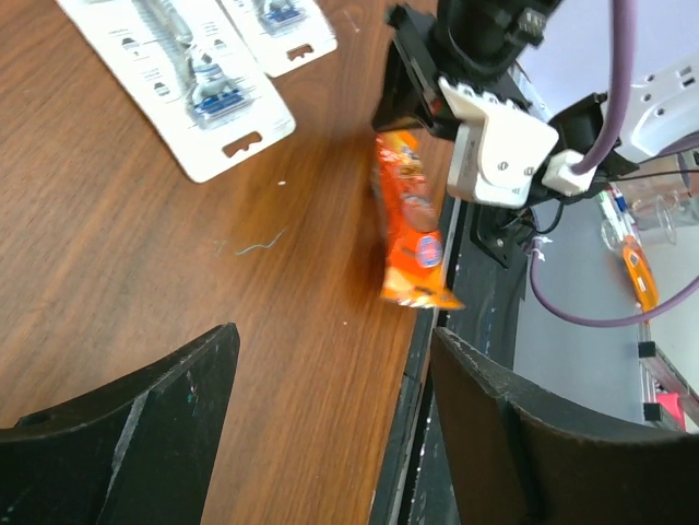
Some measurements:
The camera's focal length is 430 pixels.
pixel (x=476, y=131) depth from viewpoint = 231 millimeters
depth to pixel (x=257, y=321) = 267 millimeters
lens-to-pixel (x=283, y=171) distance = 310 millimeters
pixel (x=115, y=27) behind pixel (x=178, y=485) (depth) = 148 millimeters
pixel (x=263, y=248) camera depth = 283 millimeters
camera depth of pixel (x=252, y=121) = 298 millimeters
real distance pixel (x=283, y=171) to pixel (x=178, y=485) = 244 millimeters
